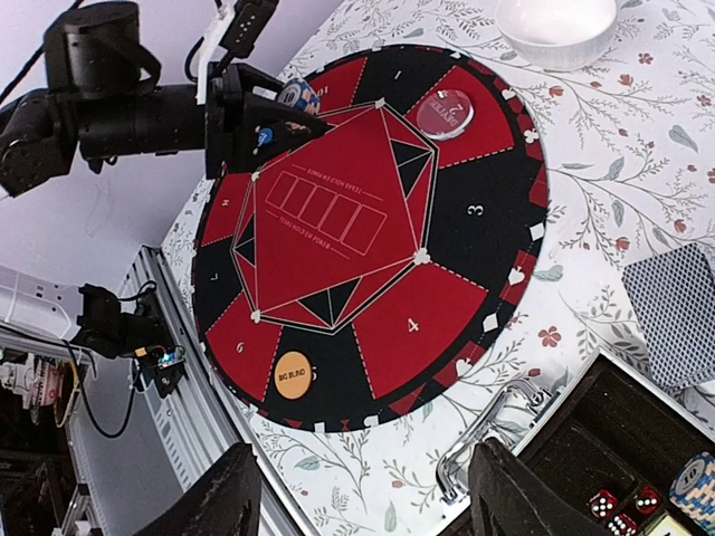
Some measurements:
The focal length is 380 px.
lateral gap from the fingertips to the metal handle seen at (537,396) = right by 12.1 cm
remaining TCP advance to the metal handle seen at (537,396) = 10.8 cm
